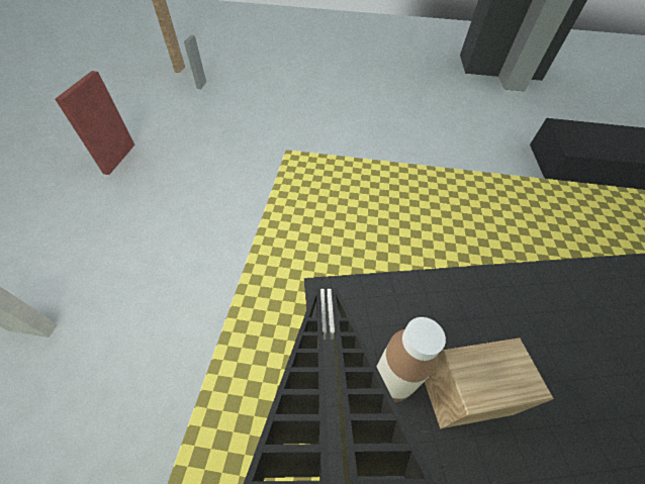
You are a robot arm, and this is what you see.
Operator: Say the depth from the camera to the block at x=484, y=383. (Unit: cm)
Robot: 28 cm
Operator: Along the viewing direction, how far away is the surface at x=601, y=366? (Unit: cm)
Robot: 36 cm
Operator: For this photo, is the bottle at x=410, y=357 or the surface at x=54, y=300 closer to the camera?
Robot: the bottle at x=410, y=357
